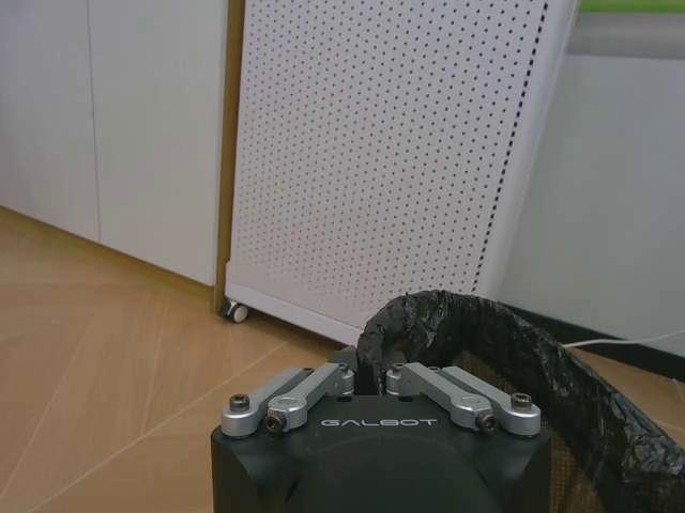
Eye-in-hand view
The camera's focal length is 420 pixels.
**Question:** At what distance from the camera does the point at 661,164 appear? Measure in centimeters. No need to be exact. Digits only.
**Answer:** 93

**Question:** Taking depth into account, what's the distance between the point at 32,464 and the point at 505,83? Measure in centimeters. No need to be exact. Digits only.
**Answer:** 84

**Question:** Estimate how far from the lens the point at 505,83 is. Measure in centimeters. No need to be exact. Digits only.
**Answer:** 61

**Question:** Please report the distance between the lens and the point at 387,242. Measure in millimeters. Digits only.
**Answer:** 754

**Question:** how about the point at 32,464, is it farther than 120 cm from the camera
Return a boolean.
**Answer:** False

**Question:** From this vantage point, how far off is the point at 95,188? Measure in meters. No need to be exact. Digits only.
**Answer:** 1.08

